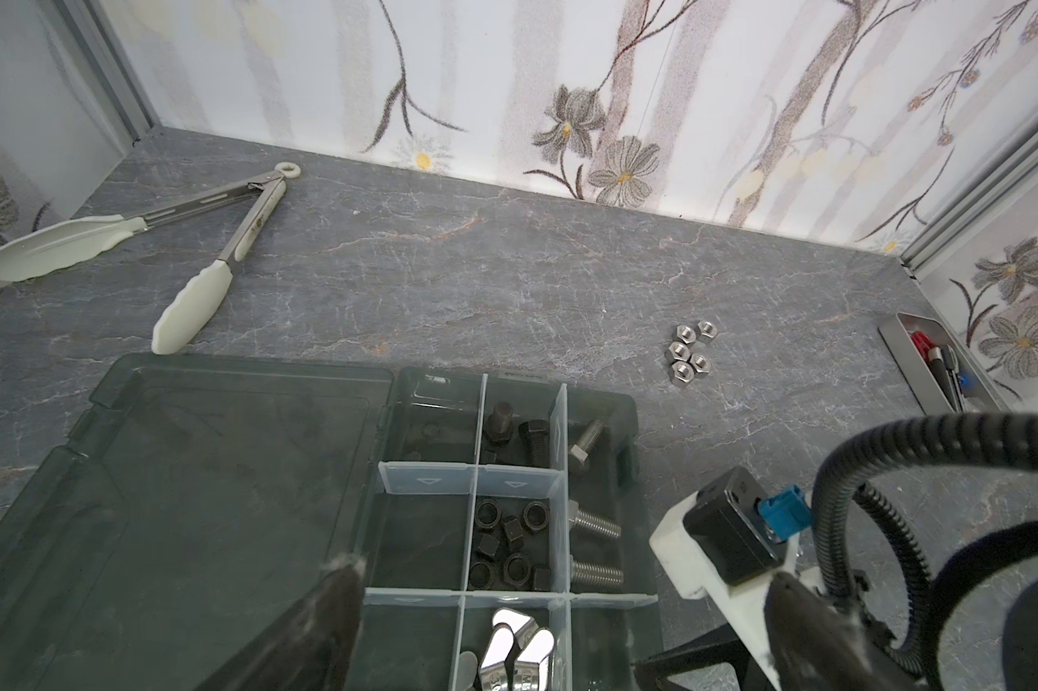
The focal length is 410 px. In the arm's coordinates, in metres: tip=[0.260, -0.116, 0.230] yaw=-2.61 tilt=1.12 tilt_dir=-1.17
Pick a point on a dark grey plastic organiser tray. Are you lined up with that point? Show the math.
Dark grey plastic organiser tray: at (228, 472)
Going straight down, the gripper lands at: (471, 648)
Error right in the picture ~ -0.183 m
Error up in the picture ~ 0.099 m
Picture right, in the arm's axes = (cos(yaw), sin(yaw)) = (cos(-2.61), sin(-2.61)) = (-0.862, -0.507)
Picture up, in the arm's axes = (-sin(yaw), cos(yaw)) = (0.507, -0.862)
Move = error right * picture right + error up * picture up = -0.183 * (-0.862, -0.507) + 0.099 * (0.507, -0.862) = (0.208, 0.007) m
Goal = tip + move = (0.260, -0.116) + (0.208, 0.007) = (0.468, -0.109) m
Length of the move = sqrt(0.208**2 + 0.007**2) = 0.208 m
Lined up (within 0.02 m)? 0.208 >= 0.02, so no
